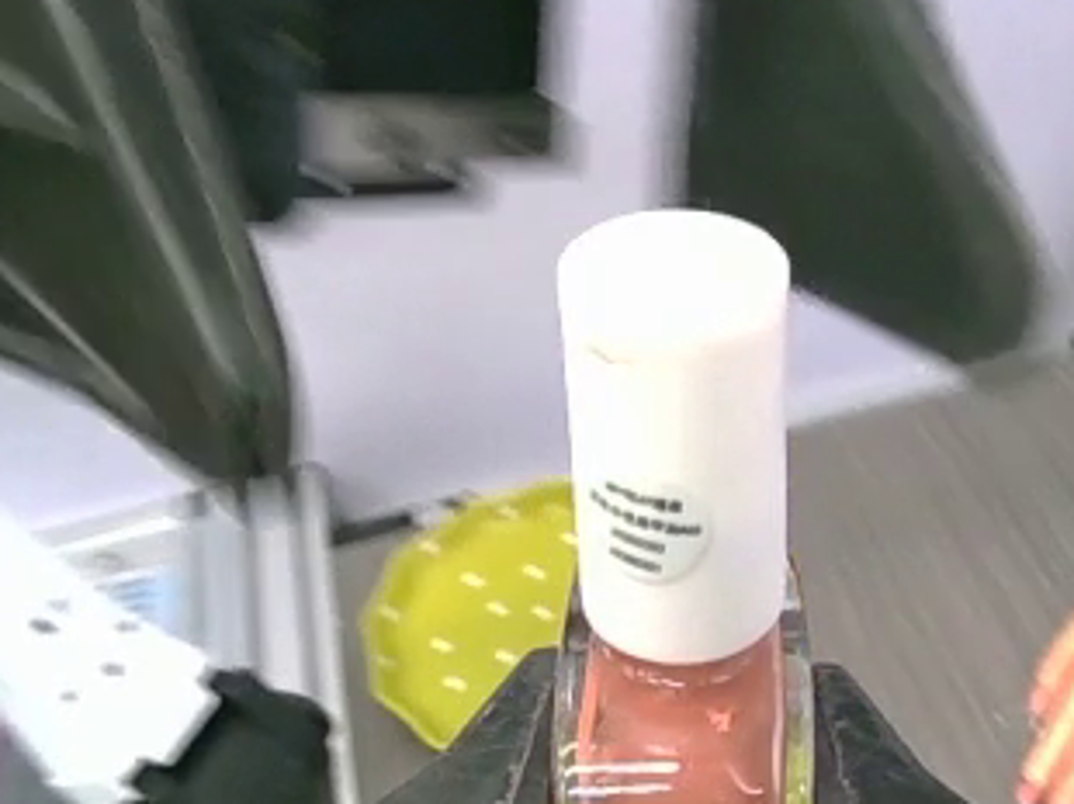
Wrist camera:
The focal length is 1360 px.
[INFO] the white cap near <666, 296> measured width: 1.5 cm
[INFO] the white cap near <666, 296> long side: 3.4 cm
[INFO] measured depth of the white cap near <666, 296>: 9.0 cm
